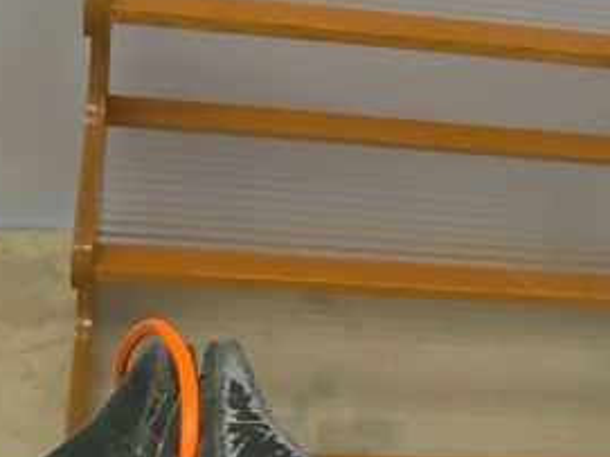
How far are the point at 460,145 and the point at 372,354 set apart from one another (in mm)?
168

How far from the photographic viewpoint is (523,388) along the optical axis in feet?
2.31

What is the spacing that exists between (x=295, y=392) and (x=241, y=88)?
0.685ft

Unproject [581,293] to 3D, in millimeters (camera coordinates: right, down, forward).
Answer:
(154, 36, 554)

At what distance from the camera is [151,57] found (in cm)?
62.0

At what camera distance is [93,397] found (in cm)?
62.5

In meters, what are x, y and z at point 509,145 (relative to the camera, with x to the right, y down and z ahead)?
(0.132, -0.055, 0.638)

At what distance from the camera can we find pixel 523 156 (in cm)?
64.2

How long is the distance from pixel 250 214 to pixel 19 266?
17.3 centimetres

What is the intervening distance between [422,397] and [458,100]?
8.18 inches

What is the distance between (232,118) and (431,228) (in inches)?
7.97

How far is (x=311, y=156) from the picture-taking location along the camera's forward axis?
67.3 cm

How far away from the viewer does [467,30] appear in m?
0.47

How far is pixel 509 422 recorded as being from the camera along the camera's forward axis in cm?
68.0

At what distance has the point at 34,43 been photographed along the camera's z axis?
60.9 centimetres

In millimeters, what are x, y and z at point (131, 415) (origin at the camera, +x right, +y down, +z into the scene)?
(-19, 21, 107)

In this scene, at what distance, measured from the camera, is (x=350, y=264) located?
0.54 meters

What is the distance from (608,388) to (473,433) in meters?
0.12
